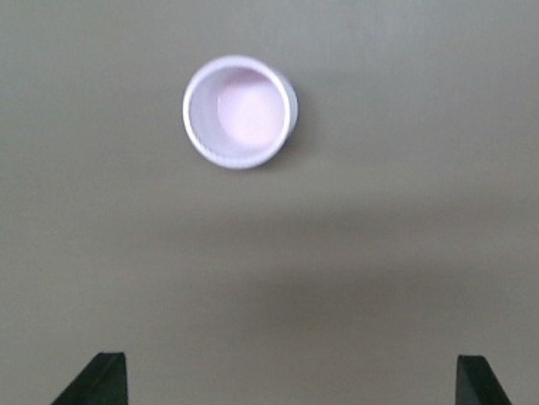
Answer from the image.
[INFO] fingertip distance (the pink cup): 40.3 centimeters
